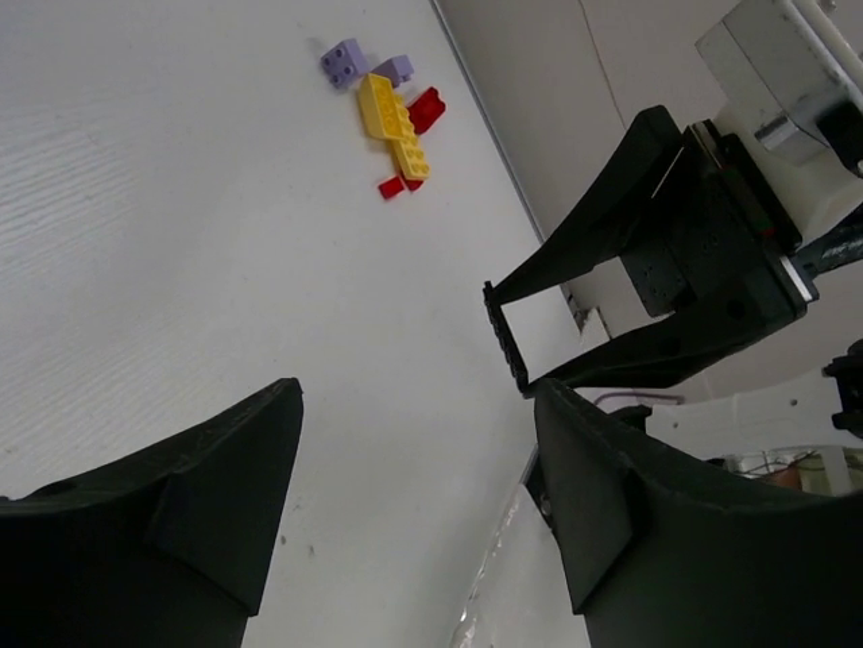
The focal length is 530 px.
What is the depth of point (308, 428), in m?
0.400
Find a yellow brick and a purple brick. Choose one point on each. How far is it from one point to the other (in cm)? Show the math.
Yellow brick: pixel (382, 107), depth ≈ 51.0 cm
Purple brick: pixel (345, 64), depth ≈ 47.8 cm
Gap across the image ≈ 4.0 cm
Depth gap = 51.0 − 47.8 = 3.2 cm
Straight-line distance = √(gap across the image² + depth gap²) = √(4.0² + 3.2²) = 5.1 cm
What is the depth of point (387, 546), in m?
0.441
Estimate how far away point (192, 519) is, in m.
0.086
